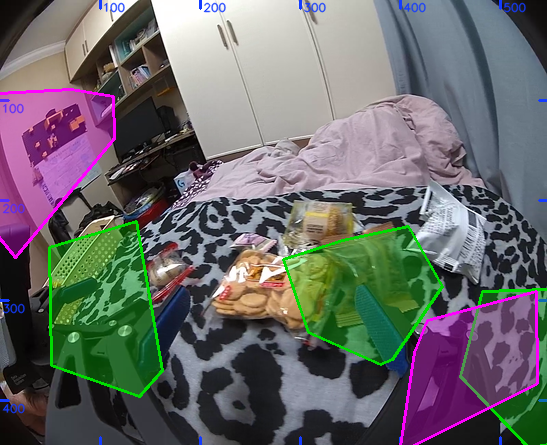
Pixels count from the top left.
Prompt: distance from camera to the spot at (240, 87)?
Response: around 102.4 centimetres

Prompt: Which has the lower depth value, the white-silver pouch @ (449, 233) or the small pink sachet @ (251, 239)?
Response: the white-silver pouch

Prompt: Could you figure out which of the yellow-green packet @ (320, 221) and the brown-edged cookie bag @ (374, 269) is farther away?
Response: the yellow-green packet

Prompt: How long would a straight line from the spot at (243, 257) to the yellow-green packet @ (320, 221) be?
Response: around 7.7 centimetres

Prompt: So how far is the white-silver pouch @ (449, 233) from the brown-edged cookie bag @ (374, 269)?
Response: around 7.9 centimetres

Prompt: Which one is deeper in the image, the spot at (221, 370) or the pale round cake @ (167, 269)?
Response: the pale round cake @ (167, 269)

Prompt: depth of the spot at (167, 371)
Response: around 13.1 centimetres

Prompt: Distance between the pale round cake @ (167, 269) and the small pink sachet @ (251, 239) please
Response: around 10.0 centimetres

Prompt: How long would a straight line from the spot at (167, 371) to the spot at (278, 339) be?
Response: around 10.3 centimetres

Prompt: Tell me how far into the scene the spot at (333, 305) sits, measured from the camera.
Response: around 14.3 centimetres

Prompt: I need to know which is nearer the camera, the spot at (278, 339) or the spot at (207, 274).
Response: the spot at (278, 339)

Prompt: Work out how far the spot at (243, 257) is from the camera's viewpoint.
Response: around 19.4 centimetres

